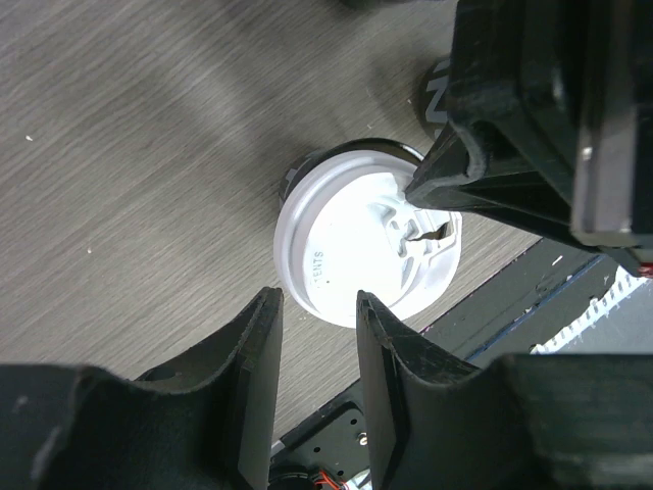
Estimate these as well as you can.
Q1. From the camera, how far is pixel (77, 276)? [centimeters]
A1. 25.8

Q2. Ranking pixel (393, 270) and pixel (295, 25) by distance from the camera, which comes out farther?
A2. pixel (295, 25)

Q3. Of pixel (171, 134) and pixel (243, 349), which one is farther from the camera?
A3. pixel (171, 134)

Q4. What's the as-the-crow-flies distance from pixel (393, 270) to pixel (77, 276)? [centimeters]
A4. 20.5

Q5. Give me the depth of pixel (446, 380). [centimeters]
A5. 6.7

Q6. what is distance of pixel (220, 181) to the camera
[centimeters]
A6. 26.5

